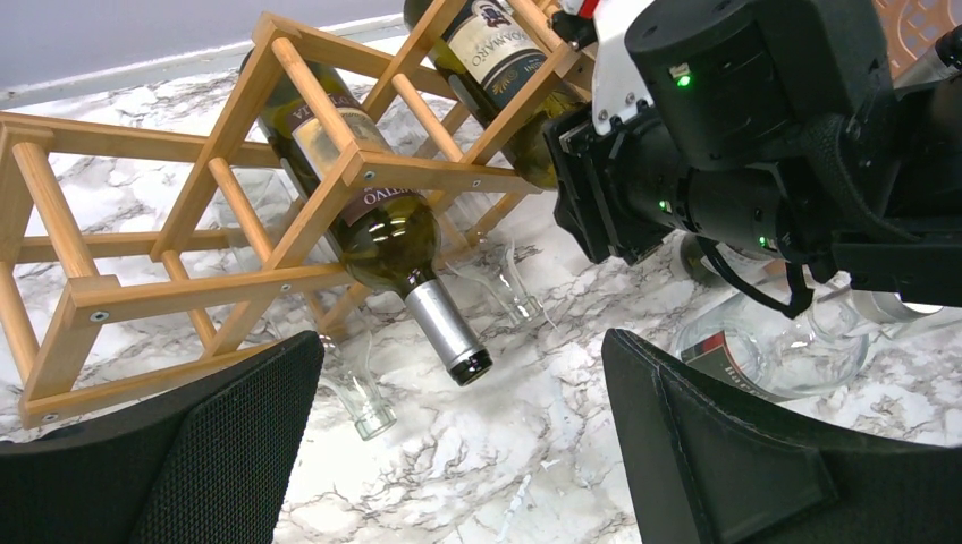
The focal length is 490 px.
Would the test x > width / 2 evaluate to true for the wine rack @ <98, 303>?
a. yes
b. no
b
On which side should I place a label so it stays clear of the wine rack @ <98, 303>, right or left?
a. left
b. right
b
